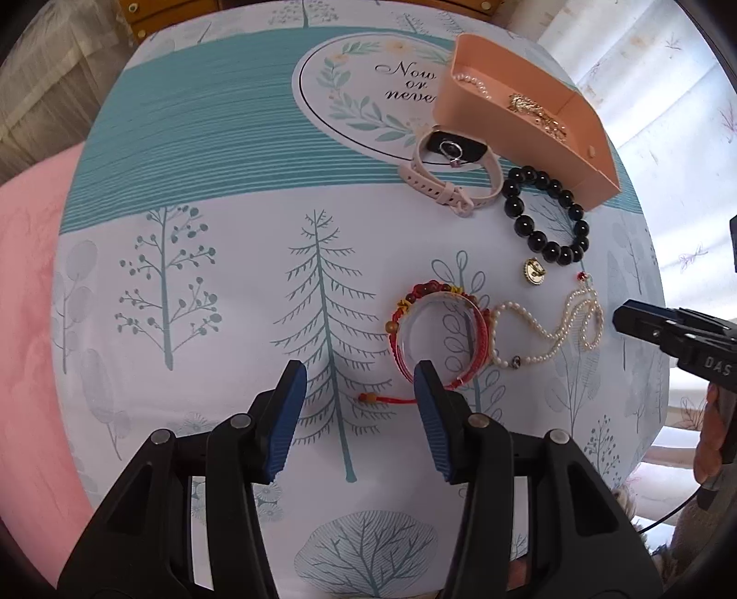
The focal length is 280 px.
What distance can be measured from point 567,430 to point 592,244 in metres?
0.187

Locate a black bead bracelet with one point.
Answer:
[547, 212]

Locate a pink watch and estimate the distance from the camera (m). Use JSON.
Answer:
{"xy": [441, 184], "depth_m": 0.182}

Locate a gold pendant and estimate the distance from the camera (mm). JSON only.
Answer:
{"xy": [534, 272], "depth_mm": 197}

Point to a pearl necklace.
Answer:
[544,332]

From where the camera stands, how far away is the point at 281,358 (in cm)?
16.7

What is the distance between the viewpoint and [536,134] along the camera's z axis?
0.176m

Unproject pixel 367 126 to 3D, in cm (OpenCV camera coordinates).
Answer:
(0.5, -13.6, 20.7)

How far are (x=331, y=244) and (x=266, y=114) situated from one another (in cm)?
13.4

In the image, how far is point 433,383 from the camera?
0.097 m

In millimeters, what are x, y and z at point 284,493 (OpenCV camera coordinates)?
(-51, 135, 150)

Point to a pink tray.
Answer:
(594, 170)

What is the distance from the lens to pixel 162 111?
0.188 m

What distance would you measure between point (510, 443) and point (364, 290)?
13.2 centimetres

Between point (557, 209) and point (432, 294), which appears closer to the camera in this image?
point (432, 294)

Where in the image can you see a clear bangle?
[438, 332]

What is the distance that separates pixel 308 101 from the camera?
0.205 m

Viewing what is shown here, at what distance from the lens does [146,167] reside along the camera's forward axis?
176 millimetres

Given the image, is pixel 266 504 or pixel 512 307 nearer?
pixel 266 504

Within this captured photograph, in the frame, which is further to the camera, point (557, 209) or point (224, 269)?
point (557, 209)

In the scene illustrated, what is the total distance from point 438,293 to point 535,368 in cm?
10.6

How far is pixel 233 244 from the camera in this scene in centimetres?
17.5

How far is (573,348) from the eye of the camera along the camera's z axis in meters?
0.196
